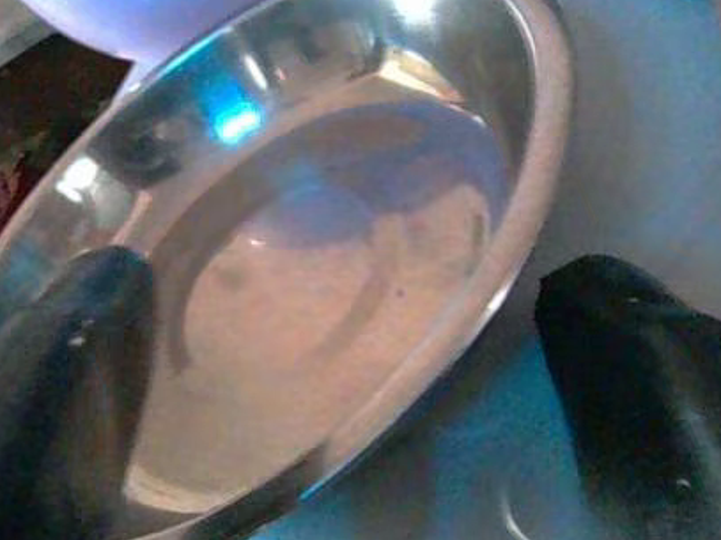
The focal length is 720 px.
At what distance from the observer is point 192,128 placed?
7.56 inches

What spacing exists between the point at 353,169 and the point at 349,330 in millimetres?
46

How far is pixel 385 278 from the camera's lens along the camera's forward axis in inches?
5.49

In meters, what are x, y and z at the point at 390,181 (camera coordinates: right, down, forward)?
(0.006, -0.019, 0.156)

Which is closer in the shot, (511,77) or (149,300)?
(149,300)

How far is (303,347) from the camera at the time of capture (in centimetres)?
14.1

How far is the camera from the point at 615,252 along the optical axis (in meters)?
0.108

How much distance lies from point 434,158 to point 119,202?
9.5 cm

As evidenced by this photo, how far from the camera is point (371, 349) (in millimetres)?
130

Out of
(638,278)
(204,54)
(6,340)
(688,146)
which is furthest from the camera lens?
(204,54)

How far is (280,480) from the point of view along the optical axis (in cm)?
8.2

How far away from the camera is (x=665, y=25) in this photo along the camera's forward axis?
131 mm

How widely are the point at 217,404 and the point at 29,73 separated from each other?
49.7 cm

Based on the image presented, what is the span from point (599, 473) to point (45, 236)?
0.507ft

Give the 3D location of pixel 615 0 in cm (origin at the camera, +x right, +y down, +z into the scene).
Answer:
(4.9, -5.3, 14.2)

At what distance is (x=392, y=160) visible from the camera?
6.27 inches

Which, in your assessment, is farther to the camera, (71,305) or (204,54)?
(204,54)

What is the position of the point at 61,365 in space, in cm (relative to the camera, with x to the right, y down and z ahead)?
(-2.9, 0.9, 6.8)

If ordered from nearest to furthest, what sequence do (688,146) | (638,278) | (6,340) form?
(6,340) < (638,278) < (688,146)

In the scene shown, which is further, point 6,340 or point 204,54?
point 204,54

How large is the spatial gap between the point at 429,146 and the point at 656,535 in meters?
0.097

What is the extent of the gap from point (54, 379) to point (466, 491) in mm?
56

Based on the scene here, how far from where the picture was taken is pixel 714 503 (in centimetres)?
6.5
